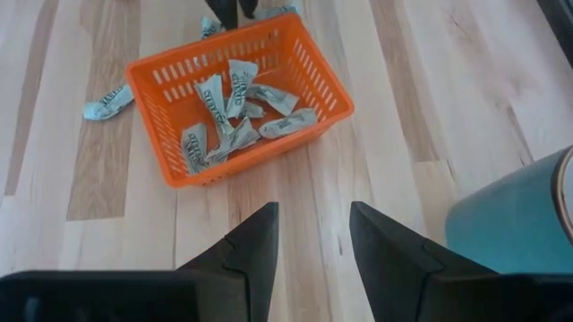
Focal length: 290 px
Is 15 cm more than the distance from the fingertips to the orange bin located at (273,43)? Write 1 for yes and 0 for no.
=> 0
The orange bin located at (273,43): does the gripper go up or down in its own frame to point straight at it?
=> up
